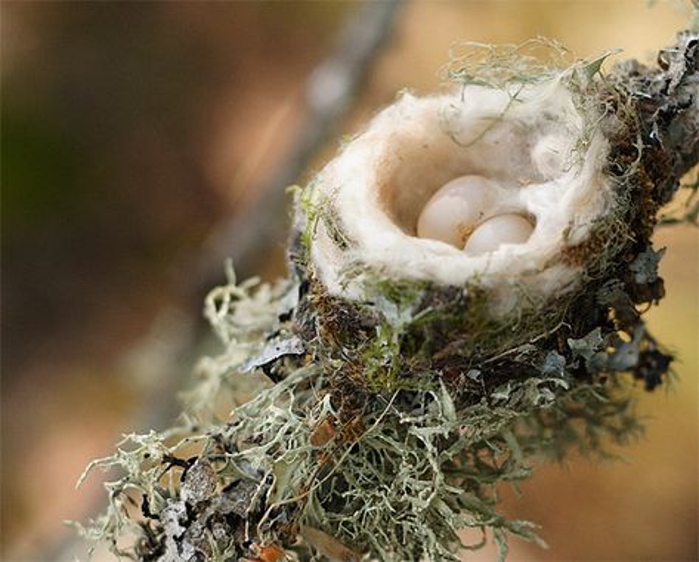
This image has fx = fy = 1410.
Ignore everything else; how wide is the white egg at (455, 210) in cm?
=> 0.7 cm
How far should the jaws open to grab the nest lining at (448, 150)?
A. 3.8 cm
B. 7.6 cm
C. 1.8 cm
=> A.
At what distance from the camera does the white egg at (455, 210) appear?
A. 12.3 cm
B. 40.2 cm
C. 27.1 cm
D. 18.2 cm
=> D.
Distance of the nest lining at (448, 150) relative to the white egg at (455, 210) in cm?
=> 1.0 cm
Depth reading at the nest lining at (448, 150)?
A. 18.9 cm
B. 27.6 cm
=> A.
